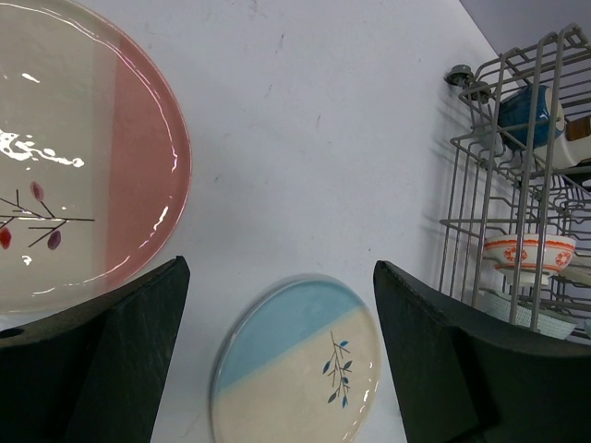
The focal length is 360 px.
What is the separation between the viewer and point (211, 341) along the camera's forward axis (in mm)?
314

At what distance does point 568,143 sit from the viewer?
550 mm

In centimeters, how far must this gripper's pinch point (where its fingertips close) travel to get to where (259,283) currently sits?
19.9

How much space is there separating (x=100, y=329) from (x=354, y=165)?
14.17 inches

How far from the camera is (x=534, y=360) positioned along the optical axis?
50 millimetres

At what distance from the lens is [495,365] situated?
60 mm

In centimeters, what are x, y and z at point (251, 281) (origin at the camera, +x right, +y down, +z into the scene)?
(-4.0, 5.4, 33.7)

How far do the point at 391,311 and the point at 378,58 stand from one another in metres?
0.390

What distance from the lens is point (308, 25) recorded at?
0.373 m

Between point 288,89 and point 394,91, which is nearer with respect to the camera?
point 288,89

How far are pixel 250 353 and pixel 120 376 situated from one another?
24.8 centimetres

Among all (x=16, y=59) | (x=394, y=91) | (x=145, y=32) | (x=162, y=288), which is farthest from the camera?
(x=394, y=91)

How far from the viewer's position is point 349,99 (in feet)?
1.336

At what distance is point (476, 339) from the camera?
0.070 meters

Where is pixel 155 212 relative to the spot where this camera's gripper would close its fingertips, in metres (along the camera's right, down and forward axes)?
(-0.102, -0.026, 0.131)

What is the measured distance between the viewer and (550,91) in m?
0.491

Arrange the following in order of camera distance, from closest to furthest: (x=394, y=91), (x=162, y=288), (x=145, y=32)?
(x=162, y=288)
(x=145, y=32)
(x=394, y=91)

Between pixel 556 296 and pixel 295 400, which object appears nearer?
pixel 295 400

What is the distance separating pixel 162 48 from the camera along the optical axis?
11.32 inches

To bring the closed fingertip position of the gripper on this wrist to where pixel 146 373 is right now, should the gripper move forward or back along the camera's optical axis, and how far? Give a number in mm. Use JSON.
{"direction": "back", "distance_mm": 41}

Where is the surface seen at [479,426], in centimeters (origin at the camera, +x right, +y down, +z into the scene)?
(3.5, 3.9, 6.8)

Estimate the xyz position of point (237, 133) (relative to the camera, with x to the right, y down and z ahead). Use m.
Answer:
(-0.051, -0.082, 0.327)

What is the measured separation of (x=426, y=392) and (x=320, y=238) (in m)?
0.295

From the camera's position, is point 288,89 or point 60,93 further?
point 288,89

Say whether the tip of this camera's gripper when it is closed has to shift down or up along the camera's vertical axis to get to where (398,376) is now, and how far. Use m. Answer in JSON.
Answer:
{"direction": "down", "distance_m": 0.032}

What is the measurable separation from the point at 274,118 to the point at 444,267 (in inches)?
13.07

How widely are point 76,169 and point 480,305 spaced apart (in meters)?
0.517
